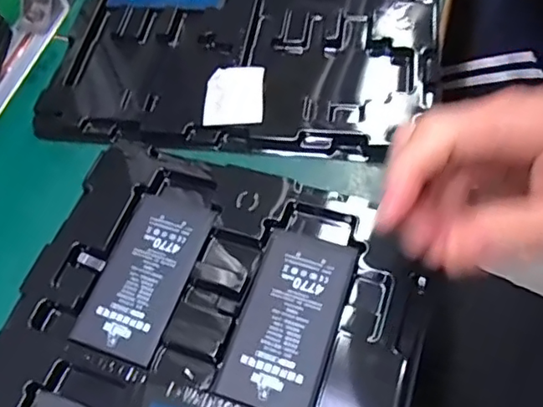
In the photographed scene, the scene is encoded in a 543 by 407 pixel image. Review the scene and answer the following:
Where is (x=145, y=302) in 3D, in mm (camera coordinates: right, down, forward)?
(-71, 56, 324)

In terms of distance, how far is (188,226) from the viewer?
345 mm

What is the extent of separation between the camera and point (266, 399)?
291 mm

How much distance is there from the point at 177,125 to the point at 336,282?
0.493 ft

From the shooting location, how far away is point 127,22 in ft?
1.440

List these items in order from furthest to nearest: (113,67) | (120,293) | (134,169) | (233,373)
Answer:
1. (113,67)
2. (134,169)
3. (120,293)
4. (233,373)

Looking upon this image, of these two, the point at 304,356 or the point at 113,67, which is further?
the point at 113,67

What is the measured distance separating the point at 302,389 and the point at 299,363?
0.013 metres

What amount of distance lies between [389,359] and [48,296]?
189 millimetres

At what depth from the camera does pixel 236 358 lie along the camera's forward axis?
30.2 cm

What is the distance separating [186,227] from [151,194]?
35mm

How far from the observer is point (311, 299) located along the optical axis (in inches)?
12.43

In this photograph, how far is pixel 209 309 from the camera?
1.038 feet

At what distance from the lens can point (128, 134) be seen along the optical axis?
1.274ft

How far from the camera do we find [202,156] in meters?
0.373

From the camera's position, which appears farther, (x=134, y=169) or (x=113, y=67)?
(x=113, y=67)

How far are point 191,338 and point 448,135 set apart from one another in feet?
0.561

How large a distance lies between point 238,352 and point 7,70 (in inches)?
11.82

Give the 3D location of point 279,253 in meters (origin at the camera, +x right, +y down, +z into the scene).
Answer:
(0.004, 0.029, 0.331)

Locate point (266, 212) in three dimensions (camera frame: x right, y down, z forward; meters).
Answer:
(-0.003, 0.005, 0.343)

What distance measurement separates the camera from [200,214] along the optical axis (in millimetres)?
348

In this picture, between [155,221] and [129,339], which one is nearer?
[129,339]

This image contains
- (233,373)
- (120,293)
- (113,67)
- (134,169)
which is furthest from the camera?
(113,67)
